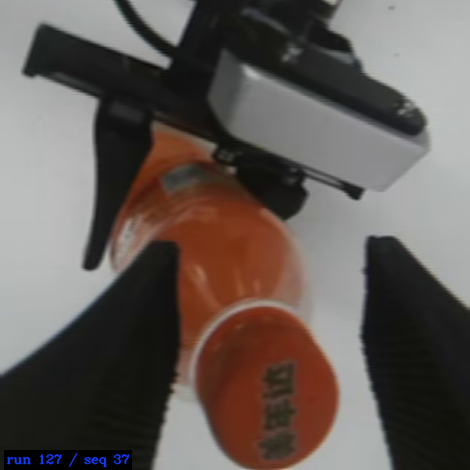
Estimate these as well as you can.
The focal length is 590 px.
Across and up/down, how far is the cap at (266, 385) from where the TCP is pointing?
0.2 cm left, 1.3 cm down
